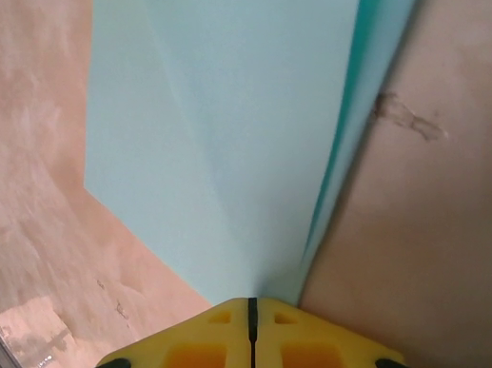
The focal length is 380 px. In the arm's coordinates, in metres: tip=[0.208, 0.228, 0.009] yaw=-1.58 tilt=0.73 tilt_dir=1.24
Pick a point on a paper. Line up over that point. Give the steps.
Paper: pixel (220, 103)
Where the gripper would land: (261, 315)
Gap right in the picture: about -0.012 m
Gap up in the picture: about 0.053 m
Picture right, in the arm's axes = (cos(yaw), sin(yaw)) = (cos(-1.58), sin(-1.58)) = (-0.009, -1.000)
Picture up, in the arm's axes = (-sin(yaw), cos(yaw)) = (1.000, -0.009)
Move = gap right * picture right + gap up * picture up = -0.012 * (-0.009, -1.000) + 0.053 * (1.000, -0.009) = (0.053, 0.012) m
Target = tip + move = (0.208, 0.228) + (0.053, 0.012) = (0.261, 0.240) m
Distance to move = sqrt(0.053^2 + 0.012^2) = 0.054 m
Lined up already (within 0.02 m)? 0.054 >= 0.02, so no
